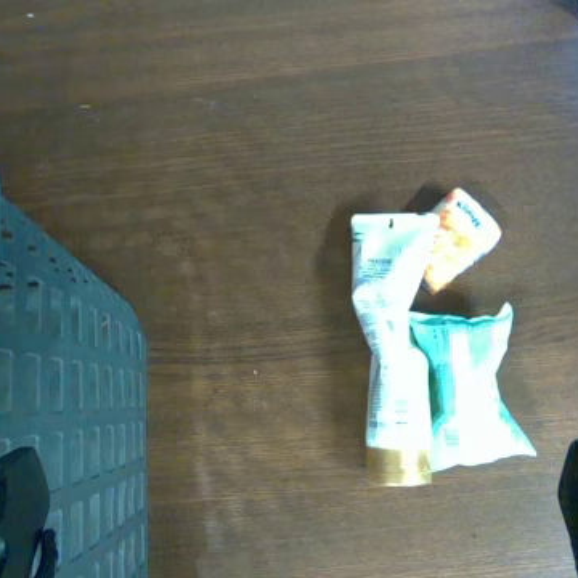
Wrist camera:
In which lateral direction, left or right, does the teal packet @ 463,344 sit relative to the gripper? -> Right
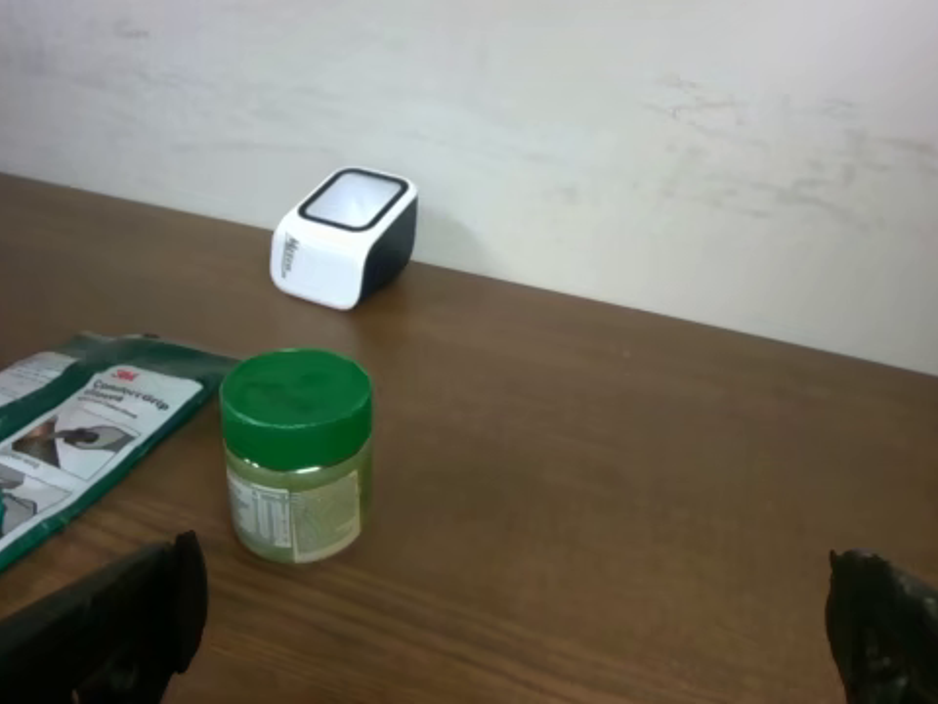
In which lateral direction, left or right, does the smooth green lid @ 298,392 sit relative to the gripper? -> Left
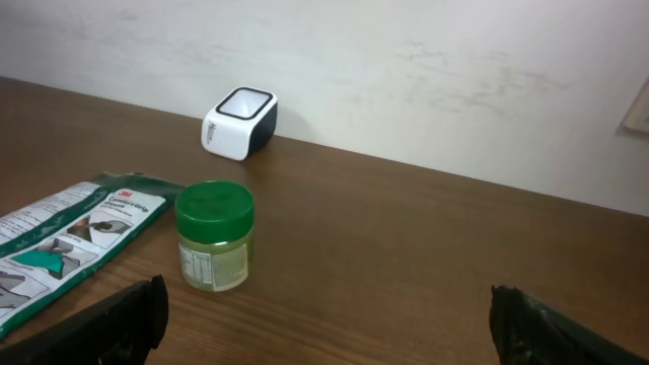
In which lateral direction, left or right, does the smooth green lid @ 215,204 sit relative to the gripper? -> Left
